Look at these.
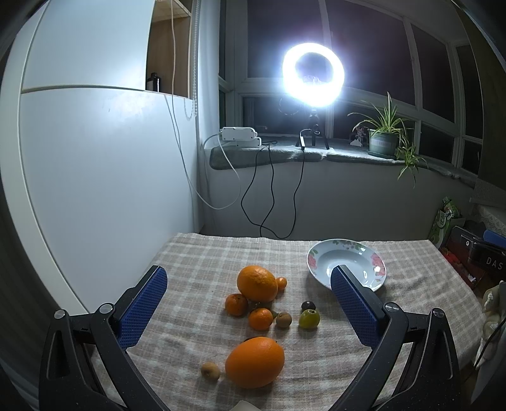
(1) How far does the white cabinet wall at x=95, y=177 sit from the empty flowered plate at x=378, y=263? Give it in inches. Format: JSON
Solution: {"estimate_in": 22.6}
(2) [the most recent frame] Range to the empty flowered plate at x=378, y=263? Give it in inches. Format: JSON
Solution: {"estimate_in": 13.5}
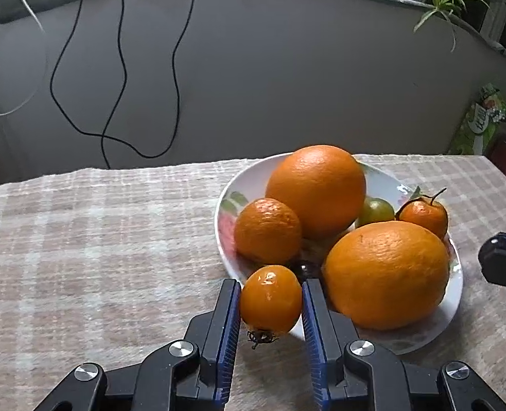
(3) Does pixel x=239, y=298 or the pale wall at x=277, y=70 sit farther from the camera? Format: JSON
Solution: {"estimate": "pale wall at x=277, y=70"}
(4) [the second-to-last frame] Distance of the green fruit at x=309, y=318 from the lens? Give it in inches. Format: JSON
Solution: {"estimate_in": 10.0}
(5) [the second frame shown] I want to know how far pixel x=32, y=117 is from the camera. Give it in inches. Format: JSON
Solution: {"estimate_in": 17.0}
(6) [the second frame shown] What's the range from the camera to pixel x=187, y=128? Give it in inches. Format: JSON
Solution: {"estimate_in": 22.3}
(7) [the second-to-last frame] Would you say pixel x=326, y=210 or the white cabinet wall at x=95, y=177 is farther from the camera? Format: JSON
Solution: {"estimate": "pixel x=326, y=210"}
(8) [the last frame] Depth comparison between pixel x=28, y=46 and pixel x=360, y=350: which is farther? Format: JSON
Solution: {"estimate": "pixel x=28, y=46"}
